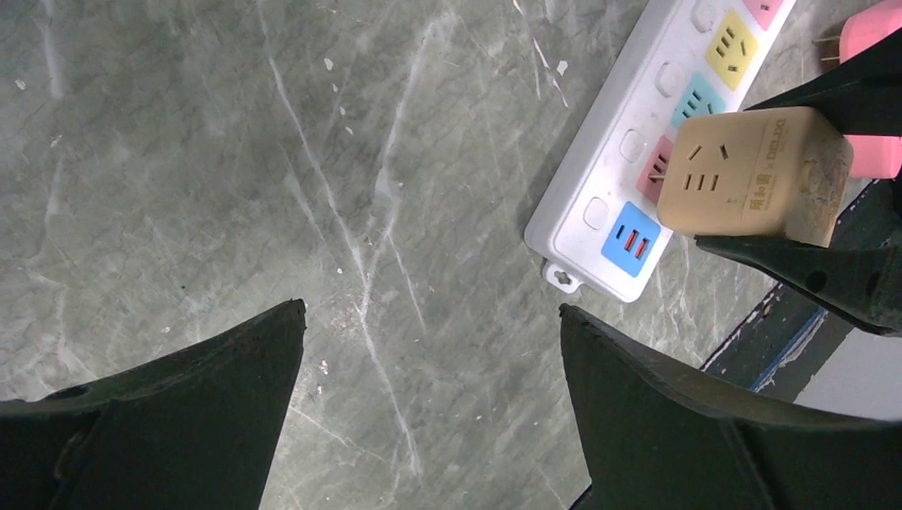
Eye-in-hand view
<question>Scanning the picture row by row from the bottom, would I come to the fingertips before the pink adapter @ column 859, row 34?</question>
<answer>yes</answer>
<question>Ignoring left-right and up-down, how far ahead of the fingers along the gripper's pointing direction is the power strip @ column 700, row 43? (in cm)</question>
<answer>17.3</answer>
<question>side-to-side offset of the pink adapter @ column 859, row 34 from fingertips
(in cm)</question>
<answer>right by 28.3</answer>
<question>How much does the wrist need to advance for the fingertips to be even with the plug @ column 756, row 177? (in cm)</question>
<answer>6.7</answer>
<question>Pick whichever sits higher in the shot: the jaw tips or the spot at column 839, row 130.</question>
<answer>the spot at column 839, row 130</answer>
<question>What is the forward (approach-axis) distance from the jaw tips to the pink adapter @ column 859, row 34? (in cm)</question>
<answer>23.6</answer>
